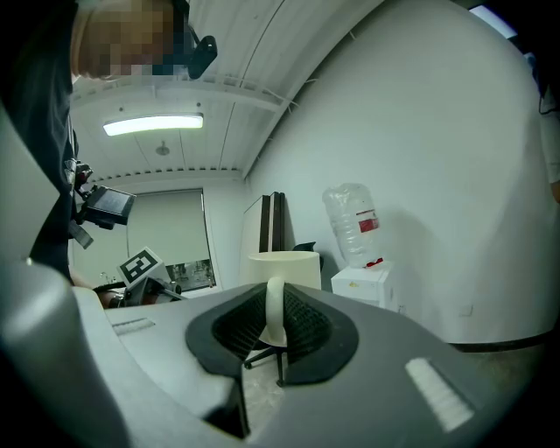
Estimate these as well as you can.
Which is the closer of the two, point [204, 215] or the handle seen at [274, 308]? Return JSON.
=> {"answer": "handle seen at [274, 308]"}
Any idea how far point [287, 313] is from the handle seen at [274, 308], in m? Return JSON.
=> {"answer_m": 0.01}
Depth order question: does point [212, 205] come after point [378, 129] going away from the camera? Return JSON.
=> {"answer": true}
